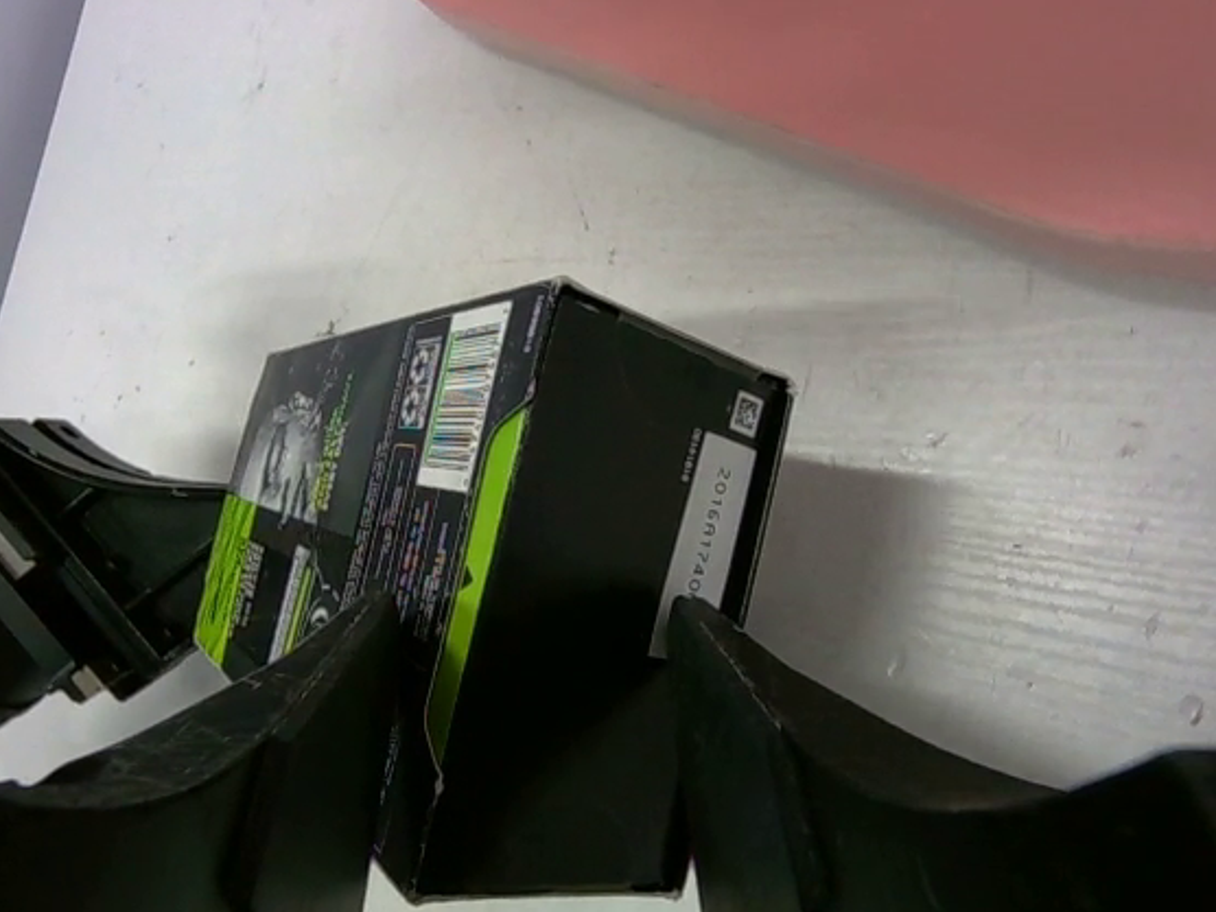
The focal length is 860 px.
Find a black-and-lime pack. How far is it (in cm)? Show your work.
Location: (530, 462)
Opposite edges: (406, 892), (549, 283)
Span in the image = sqrt((549 - 406)**2 + (892 - 283)**2) = 626 px
Actual span ~ 9.4 cm
Distance = focal length * actual span / span in the image = 860 * 9.4 / 626 = 12.9 cm
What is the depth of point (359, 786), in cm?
11.1
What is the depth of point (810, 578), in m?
0.206
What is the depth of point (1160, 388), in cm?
16.9
